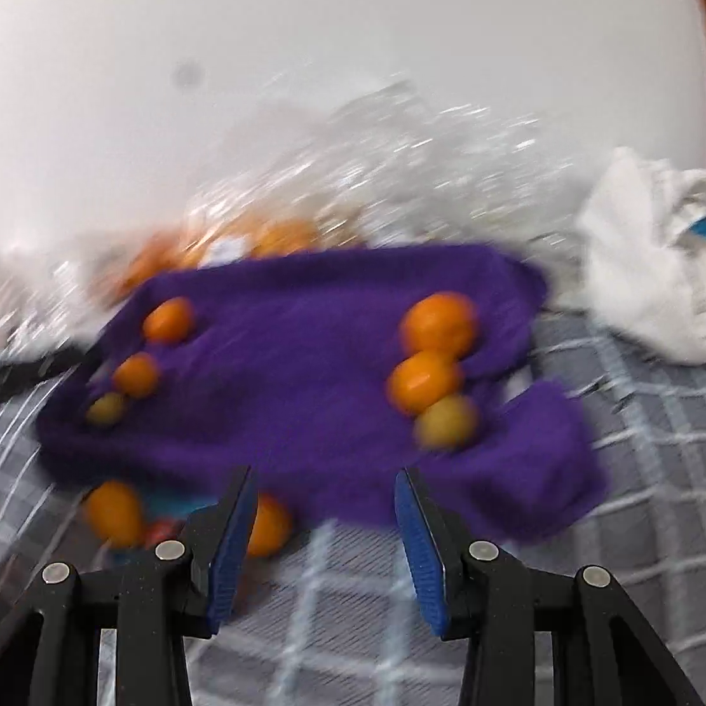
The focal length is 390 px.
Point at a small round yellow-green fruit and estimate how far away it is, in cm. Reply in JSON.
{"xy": [447, 424], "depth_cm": 18.2}
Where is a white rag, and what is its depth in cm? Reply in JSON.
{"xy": [655, 281], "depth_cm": 17.6}
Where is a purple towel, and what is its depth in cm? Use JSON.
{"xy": [278, 384], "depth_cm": 26.0}
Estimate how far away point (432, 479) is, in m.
0.152
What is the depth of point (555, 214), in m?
0.317
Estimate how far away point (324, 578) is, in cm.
16.4
